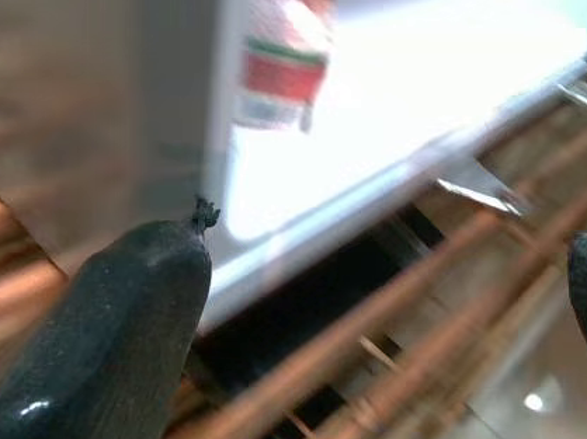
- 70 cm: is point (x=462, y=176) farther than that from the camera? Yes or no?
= No
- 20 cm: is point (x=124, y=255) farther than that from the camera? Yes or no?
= No
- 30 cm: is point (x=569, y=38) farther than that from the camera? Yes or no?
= Yes
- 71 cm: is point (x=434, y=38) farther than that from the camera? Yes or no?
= No
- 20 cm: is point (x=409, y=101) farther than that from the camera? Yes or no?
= Yes
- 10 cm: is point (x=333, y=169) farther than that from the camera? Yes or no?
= Yes
